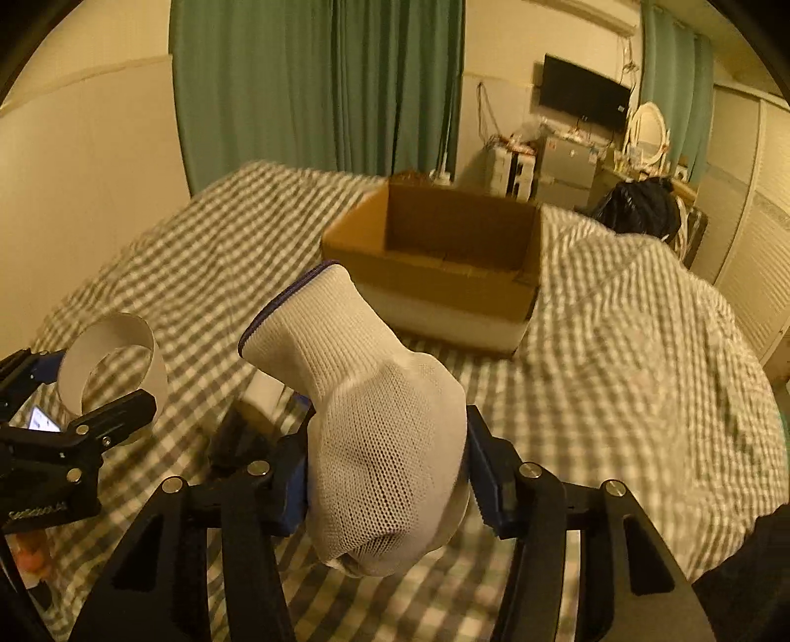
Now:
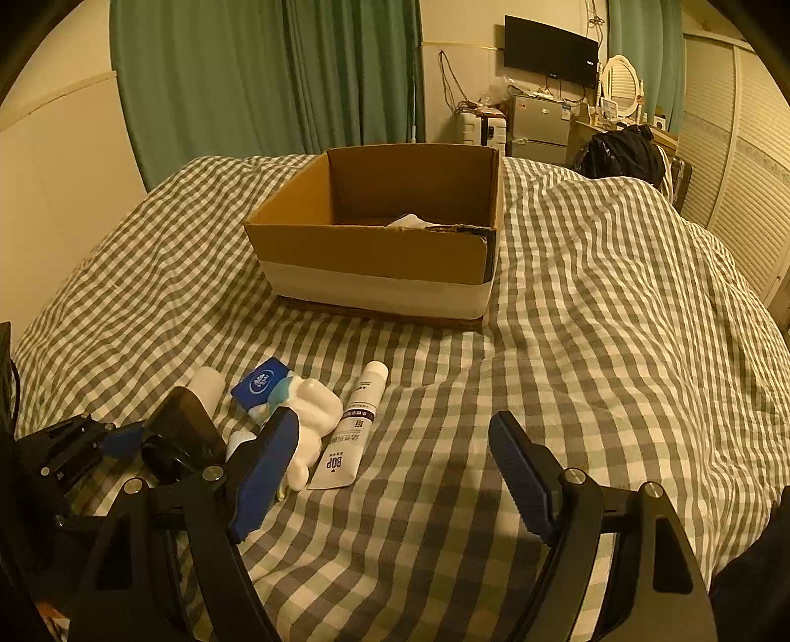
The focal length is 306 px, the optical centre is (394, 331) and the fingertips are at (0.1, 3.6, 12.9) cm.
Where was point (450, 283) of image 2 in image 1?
[496, 321]
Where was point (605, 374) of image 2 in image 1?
[610, 406]
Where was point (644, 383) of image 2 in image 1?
[639, 417]
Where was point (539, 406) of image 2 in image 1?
[561, 426]
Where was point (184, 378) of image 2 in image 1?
[242, 372]
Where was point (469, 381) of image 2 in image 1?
[507, 402]
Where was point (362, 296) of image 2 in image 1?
[417, 320]
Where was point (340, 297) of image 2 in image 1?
[397, 318]
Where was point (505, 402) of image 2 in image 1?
[536, 420]
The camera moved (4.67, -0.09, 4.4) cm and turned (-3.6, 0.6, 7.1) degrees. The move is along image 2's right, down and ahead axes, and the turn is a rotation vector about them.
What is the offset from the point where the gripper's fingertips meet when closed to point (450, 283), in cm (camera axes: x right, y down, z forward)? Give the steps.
Match in image 1: (496, 321)
Lens distortion: too large to triangulate
Estimated depth ≈ 22.9 cm
Right of the camera ≈ 4.3 cm
Down from the camera ≈ -3.7 cm
From the fingertips = (right, down, depth) - fingertips = (4.3, -3.7, 22.9) - (0.1, 3.6, 12.9) = (4.2, -7.3, 10.0) cm
Between the fingers? no
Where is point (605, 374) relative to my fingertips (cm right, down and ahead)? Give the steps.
Match in image 1: (610, 406)
Lens distortion: too large to triangulate
Estimated depth ≈ 15.3 cm
Right of the camera ≈ 12.9 cm
Down from the camera ≈ 2.6 cm
From the fingertips = (right, down, depth) - fingertips = (12.9, 2.6, 15.3) - (0.1, 3.6, 12.9) = (12.8, -1.0, 2.4) cm
Between the fingers? no
